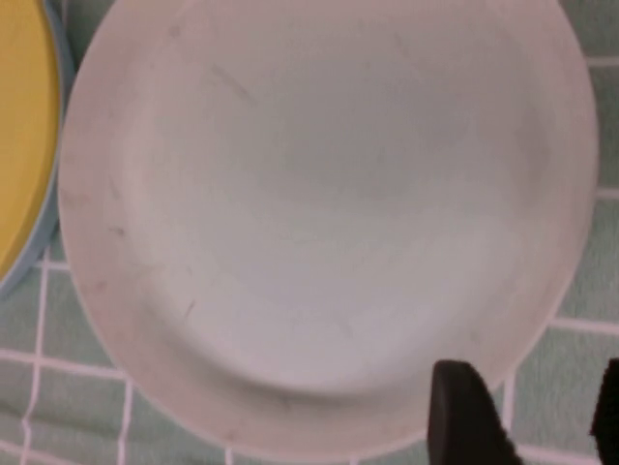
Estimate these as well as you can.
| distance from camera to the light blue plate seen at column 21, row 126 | 260 mm. |
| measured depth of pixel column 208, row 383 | 230 mm. |
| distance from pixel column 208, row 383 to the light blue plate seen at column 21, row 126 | 141 mm. |
